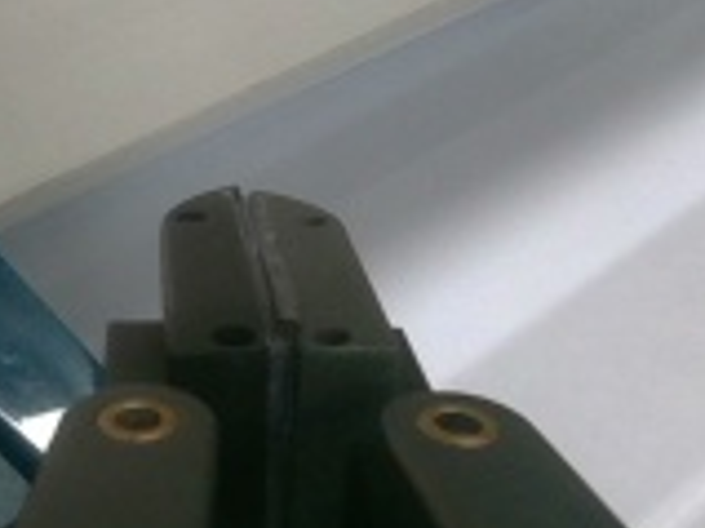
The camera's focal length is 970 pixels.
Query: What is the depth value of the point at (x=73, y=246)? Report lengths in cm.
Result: about 17.3 centimeters
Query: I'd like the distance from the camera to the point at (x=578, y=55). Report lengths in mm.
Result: about 242 millimeters
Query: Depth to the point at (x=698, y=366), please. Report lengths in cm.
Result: about 21.2 centimeters
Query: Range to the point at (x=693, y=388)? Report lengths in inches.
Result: about 8.2 inches
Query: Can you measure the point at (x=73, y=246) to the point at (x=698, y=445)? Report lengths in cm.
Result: about 12.8 centimeters
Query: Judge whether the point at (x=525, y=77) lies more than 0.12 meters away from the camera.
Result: yes
